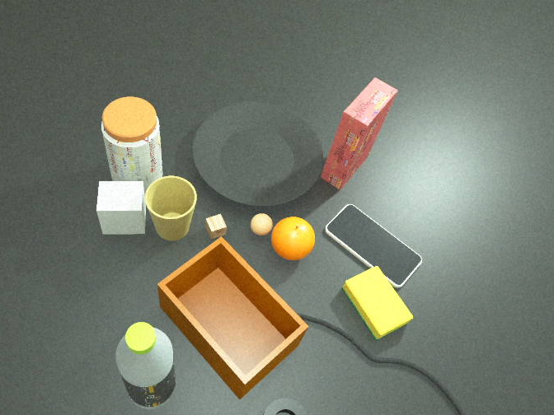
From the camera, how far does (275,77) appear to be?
104.3 centimetres

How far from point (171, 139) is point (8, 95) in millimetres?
300

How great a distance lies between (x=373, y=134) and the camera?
881mm

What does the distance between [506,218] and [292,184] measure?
36.2 centimetres

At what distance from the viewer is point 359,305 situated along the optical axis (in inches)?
31.33

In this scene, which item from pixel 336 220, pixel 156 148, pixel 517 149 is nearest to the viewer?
pixel 156 148

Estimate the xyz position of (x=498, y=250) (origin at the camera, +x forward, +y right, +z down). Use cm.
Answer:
(90.3, 35.3, 6.9)

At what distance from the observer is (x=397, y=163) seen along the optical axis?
97.1 cm

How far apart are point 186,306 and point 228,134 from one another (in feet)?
1.05

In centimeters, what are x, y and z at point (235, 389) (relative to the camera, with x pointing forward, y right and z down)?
(70.7, -5.4, 23.4)

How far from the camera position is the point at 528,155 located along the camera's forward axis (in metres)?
1.02

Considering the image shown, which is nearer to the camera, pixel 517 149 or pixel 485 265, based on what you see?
pixel 485 265

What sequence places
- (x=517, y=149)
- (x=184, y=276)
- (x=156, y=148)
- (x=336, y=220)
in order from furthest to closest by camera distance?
(x=517, y=149)
(x=336, y=220)
(x=156, y=148)
(x=184, y=276)

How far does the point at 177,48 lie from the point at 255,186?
346 millimetres

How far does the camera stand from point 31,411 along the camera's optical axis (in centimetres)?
67.8

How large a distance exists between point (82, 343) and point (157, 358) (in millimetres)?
207

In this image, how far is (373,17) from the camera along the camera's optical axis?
1172 millimetres

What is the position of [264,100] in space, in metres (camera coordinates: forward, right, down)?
(1.009, -0.024, -0.197)

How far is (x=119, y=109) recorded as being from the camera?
2.504 feet

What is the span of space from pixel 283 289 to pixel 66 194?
37.0cm

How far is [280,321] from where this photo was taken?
74.9 cm

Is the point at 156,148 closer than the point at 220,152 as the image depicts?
Yes
